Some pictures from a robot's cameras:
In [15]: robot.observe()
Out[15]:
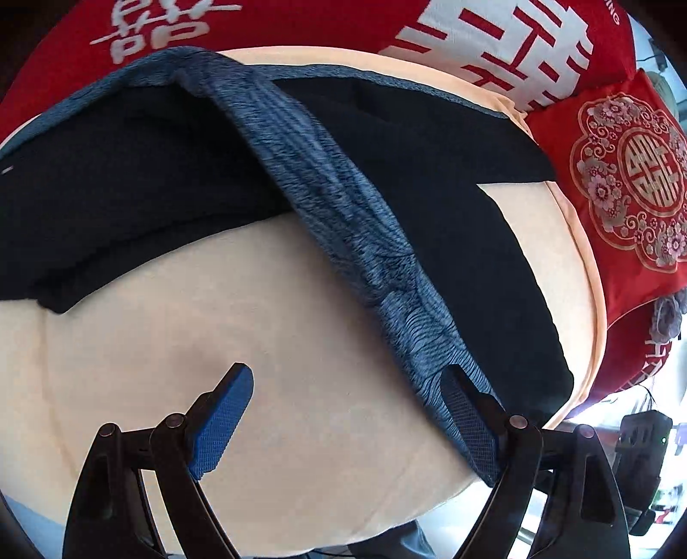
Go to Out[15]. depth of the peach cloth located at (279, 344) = 14.3 cm
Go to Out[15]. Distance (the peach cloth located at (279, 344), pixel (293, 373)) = 1.8 cm
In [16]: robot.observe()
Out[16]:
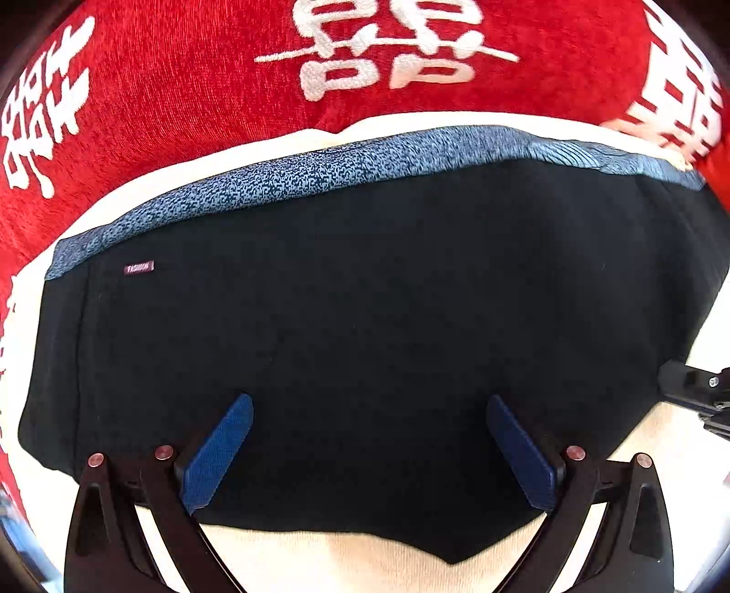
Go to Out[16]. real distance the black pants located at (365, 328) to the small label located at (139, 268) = 15.0 cm
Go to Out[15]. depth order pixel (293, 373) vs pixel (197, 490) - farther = pixel (293, 373)
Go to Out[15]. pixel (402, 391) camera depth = 16.0 cm
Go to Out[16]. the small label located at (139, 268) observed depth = 13.6 cm
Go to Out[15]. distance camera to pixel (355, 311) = 16.1 cm
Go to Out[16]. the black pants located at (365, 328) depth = 12.0 cm
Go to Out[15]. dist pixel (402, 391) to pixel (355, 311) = 6.1 cm
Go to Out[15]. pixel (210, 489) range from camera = 11.1 cm
